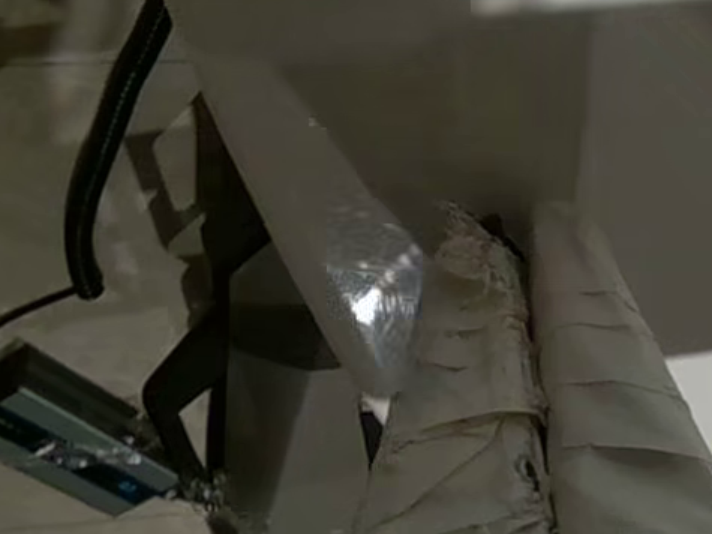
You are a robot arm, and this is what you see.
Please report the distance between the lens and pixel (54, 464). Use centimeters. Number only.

96.9

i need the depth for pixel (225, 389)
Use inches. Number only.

24.9

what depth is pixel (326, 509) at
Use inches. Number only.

25.9

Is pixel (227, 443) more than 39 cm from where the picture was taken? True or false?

true

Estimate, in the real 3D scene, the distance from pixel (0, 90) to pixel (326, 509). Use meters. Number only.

0.385

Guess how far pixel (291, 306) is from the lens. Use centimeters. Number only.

56.6

